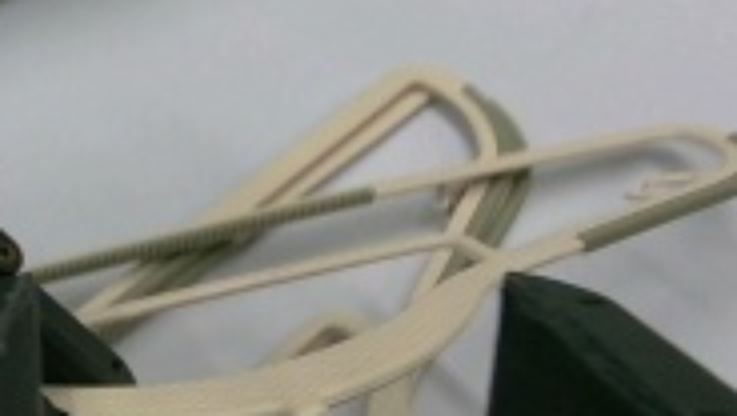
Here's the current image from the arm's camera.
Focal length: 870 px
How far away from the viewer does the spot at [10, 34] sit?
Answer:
About 39.2 centimeters from the camera.
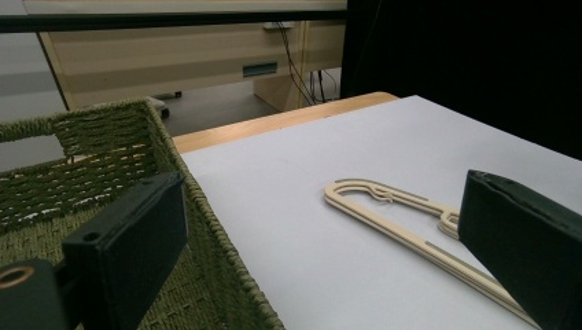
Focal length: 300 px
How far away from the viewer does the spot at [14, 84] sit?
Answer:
About 105.8 centimeters from the camera.
